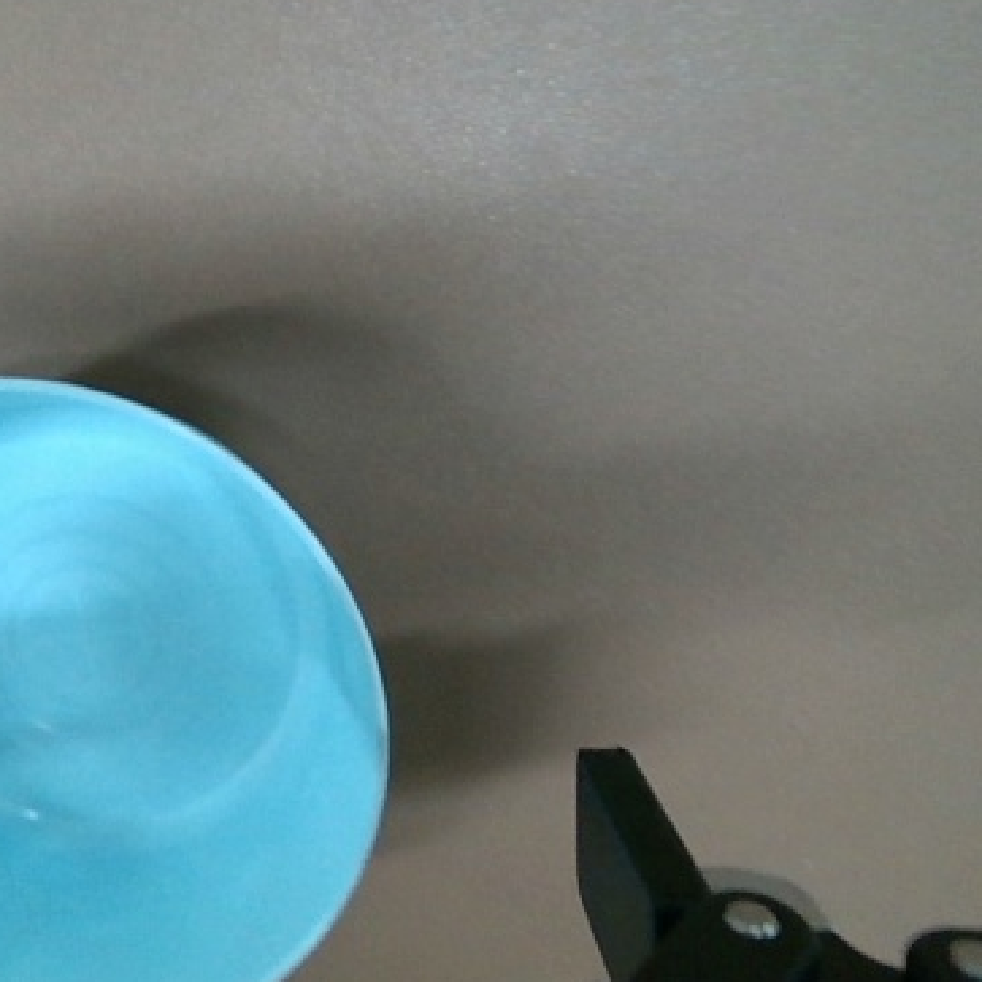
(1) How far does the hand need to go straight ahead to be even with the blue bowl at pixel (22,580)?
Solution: The blue bowl at pixel (22,580): 2.0 inches.
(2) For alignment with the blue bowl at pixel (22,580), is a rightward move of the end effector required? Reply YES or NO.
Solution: NO
